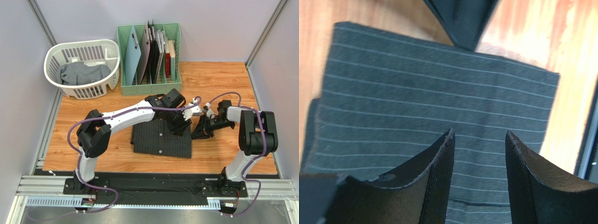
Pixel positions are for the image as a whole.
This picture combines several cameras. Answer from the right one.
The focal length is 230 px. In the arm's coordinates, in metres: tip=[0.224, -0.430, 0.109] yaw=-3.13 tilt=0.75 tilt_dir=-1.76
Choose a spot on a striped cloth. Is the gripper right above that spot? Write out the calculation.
Striped cloth: at (411, 93)
Going straight down, the gripper lands at: (465, 113)
Error right in the image ~ -0.051 m
Error up in the image ~ 0.021 m
Image right, in the arm's axes = (cos(yaw), sin(yaw)) = (cos(-3.13), sin(-3.13)) = (-1.000, -0.012)
Image up, in the arm's axes = (-sin(yaw), cos(yaw)) = (0.012, -1.000)
Move = error right * image right + error up * image up = -0.051 * (-1.000, -0.012) + 0.021 * (0.012, -1.000) = (0.051, -0.020) m
Target = tip + move = (0.224, -0.430) + (0.051, -0.020) = (0.275, -0.450) m
Distance to move = sqrt(0.051**2 + (-0.020)**2) = 0.055 m
Lined up (within 0.02 m)? 0.055 >= 0.02, so no
